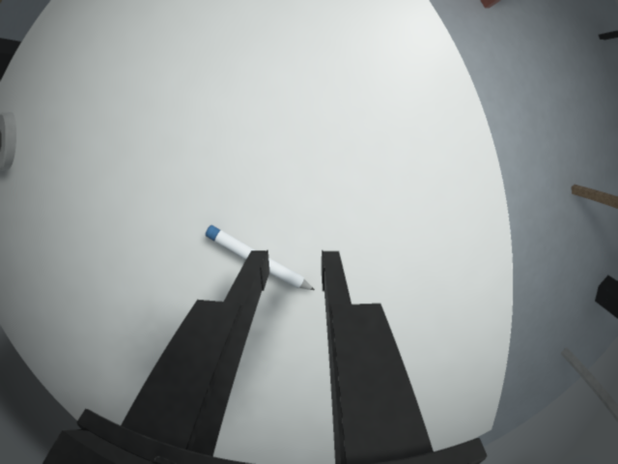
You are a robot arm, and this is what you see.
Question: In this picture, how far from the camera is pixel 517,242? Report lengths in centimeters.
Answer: About 107.0 cm

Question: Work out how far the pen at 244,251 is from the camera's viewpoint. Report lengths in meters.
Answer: About 0.182 m

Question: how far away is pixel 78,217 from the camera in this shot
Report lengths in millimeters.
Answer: About 186 mm

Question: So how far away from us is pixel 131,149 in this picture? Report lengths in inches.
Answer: About 6.6 in

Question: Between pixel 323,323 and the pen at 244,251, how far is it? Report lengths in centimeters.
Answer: About 9.7 cm

